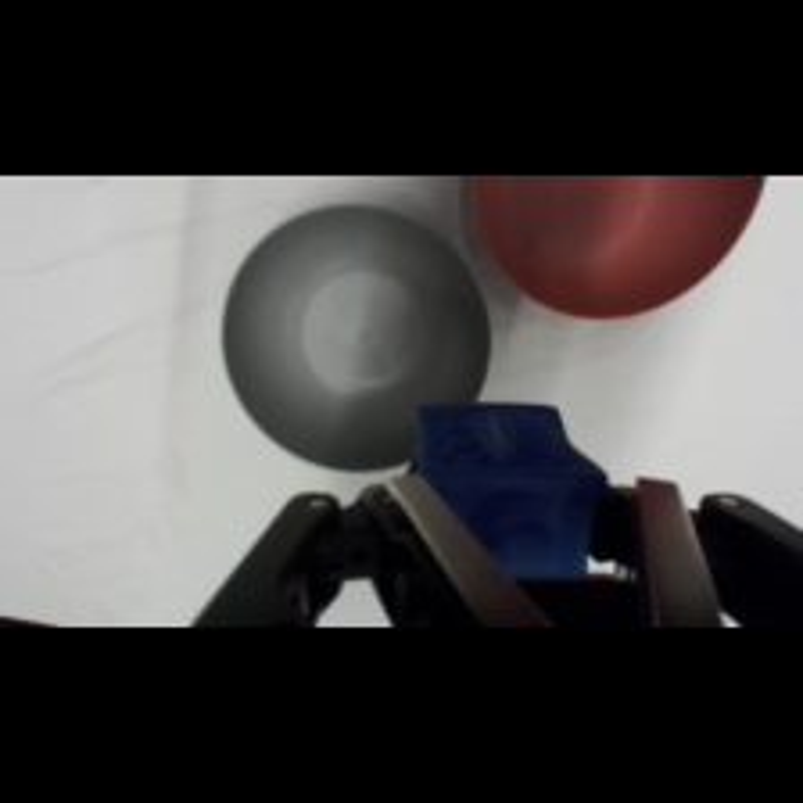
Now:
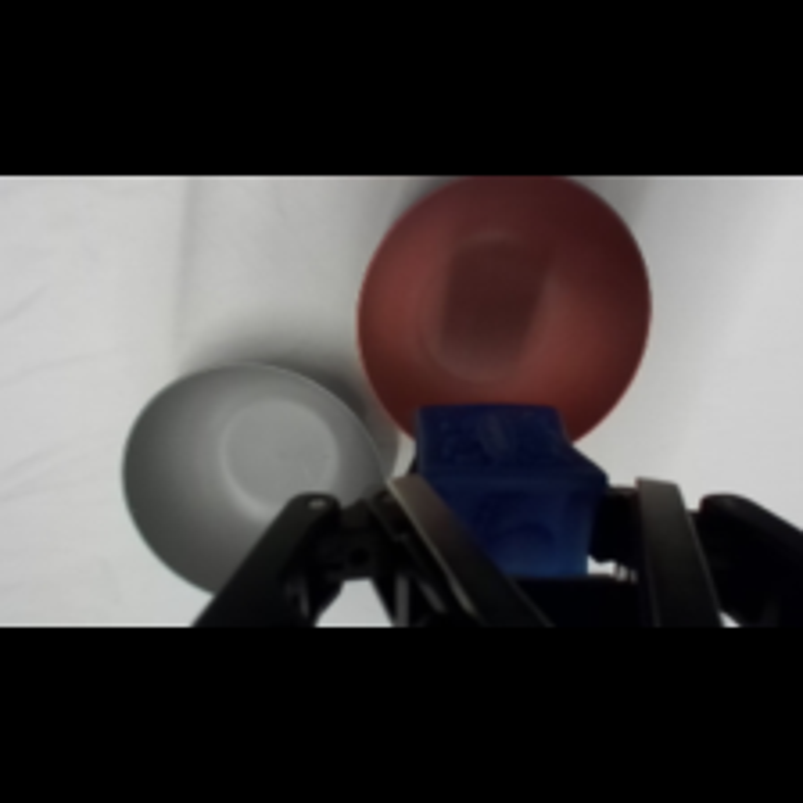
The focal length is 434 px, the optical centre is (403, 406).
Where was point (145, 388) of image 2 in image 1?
[229, 263]
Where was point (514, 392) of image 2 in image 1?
[603, 268]
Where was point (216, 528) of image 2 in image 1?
[300, 406]
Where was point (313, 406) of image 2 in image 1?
[401, 281]
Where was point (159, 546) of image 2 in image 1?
[252, 410]
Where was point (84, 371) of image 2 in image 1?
[168, 243]
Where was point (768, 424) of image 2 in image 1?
out of view
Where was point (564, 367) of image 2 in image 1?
[657, 238]
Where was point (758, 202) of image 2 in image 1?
out of view
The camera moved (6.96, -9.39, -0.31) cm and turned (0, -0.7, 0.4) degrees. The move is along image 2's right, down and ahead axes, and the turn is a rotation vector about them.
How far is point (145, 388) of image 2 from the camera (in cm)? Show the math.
Same point in image 1: (229, 263)
Lens distortion: small
Without the rotation = (229, 263) rotated by (0, 0.7, -0.4) degrees = (234, 265)
Parallax in y = 265 - 388 = -123 px
Pixels from centre = 265 - 406 = -141 px
Depth = (focal length * move down - pixels from centre * move ahead) / parallax = (434 * (-9.39) - (-141) * (-0.31)) / (-123) = (-4075.26 - 43.71) / (-123) = -4118.97 / (-123) = 33.5 cm
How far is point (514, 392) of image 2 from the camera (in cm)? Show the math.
Same point in image 1: (603, 268)
Lens distortion: small
Without the rotation = (603, 268) rotated by (0, 0.7, -0.4) degrees = (608, 266)
Parallax in y = 266 - 392 = -126 px
Pixels from centre = 266 - 406 = -140 px
Depth = (focal length * move down - pixels from centre * move ahead) / parallax = (434 * (-9.39) - (-140) * (-0.31)) / (-126) = (-4075.26 - 43.4) / (-126) = -4118.66 / (-126) = 32.7 cm
